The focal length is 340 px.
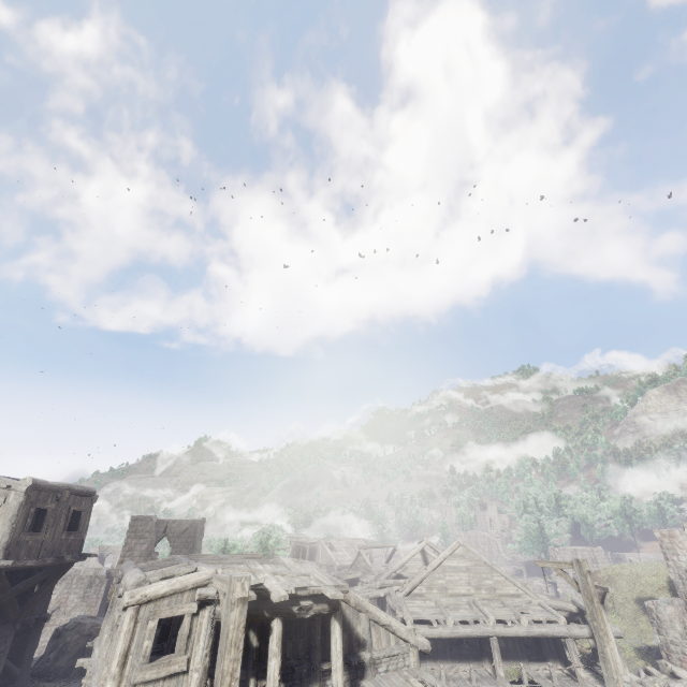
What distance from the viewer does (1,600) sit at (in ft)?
46.3

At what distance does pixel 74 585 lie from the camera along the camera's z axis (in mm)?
38125

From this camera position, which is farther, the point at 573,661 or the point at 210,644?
the point at 573,661

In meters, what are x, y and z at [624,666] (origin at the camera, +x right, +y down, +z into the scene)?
(14.57, 16.74, 17.83)

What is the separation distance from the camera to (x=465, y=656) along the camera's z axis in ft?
63.7

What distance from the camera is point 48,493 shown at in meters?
15.4

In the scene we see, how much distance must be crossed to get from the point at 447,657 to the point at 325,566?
3488 cm

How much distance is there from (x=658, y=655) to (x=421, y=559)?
692 inches

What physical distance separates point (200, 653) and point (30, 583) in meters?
11.1

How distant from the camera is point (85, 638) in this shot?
2030cm

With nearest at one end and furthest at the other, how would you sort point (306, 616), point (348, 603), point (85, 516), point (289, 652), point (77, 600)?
point (306, 616) → point (289, 652) → point (348, 603) → point (85, 516) → point (77, 600)

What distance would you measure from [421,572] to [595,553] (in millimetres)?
35512

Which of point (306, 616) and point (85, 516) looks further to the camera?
point (85, 516)

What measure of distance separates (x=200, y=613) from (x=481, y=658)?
17.9 meters

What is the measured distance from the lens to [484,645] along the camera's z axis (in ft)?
63.7

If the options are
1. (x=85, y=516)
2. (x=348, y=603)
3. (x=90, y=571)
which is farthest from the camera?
(x=90, y=571)

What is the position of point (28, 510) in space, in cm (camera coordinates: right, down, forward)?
(-1312, 695, 1430)

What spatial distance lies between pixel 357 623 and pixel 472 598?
34.1 feet

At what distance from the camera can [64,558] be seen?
51.1ft

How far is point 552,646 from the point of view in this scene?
1991 cm

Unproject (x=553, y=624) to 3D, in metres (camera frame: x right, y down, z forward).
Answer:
(11.52, 15.41, 18.86)

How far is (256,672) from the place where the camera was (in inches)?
469

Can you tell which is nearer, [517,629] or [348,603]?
[348,603]
